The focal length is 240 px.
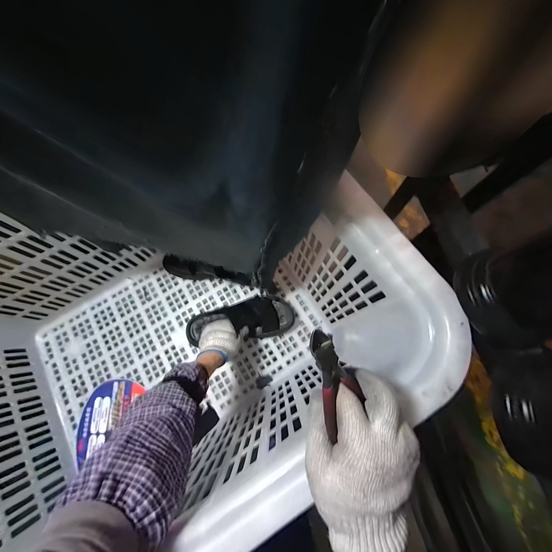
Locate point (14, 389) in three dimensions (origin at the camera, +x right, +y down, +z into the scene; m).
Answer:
(-0.619, 0.270, 0.569)

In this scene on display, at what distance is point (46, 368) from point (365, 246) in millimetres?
860

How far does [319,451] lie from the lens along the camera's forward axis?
196 mm

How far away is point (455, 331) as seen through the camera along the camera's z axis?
250 mm

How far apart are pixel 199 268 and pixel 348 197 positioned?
19.45 inches

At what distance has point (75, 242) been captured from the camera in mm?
528

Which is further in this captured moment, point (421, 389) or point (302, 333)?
point (302, 333)

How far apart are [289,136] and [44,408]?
840 millimetres

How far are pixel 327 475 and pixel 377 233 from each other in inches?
9.80

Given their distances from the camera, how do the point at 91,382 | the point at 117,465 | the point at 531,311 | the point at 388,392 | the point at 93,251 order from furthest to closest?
the point at 91,382 > the point at 93,251 > the point at 531,311 > the point at 117,465 > the point at 388,392

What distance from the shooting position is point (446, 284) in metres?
0.26

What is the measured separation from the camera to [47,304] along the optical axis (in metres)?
0.64

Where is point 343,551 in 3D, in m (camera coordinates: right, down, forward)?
(0.050, 0.205, 0.179)

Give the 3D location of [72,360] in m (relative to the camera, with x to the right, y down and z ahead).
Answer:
(-0.555, 0.231, 0.657)

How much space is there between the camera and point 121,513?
0.21 metres

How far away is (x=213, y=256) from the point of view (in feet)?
1.62

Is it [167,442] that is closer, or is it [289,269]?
[167,442]

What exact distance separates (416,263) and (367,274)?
7.9 cm

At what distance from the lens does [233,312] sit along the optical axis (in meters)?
0.62

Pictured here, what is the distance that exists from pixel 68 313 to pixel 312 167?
81.8 centimetres

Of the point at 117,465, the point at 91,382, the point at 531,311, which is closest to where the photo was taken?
the point at 117,465

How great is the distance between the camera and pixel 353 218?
31.4 centimetres

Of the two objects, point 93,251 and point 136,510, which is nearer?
point 136,510
